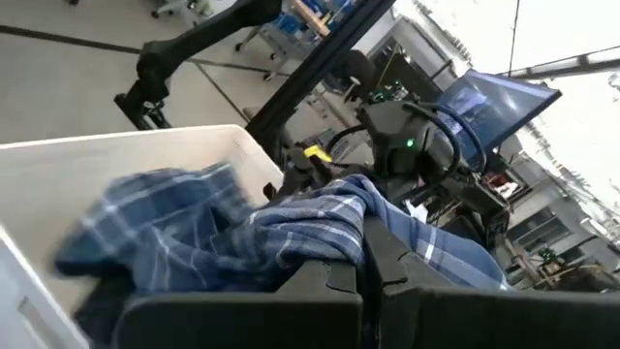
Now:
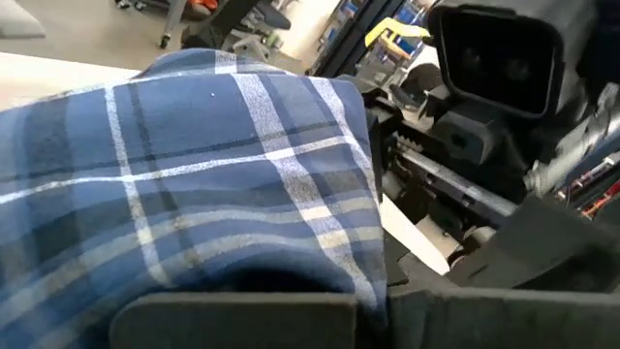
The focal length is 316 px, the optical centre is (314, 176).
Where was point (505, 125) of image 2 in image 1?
hidden
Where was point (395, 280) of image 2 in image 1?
on the gripper
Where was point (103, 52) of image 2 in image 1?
out of view
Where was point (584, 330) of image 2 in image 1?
on the gripper
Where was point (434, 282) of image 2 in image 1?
on the gripper
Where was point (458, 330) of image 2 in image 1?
on the gripper
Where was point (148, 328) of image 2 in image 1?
on the gripper
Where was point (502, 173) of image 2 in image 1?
hidden
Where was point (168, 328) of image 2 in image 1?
on the gripper
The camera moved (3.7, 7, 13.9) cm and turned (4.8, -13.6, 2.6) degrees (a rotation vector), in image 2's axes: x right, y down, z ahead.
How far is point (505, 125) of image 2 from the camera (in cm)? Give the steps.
Same point in image 1: hidden, so can't triangulate
Estimated depth ≈ 14.8 cm
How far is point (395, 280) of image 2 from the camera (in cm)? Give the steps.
Same point in image 1: it moves with the camera, so can't triangulate
Estimated depth ≈ 6.4 cm
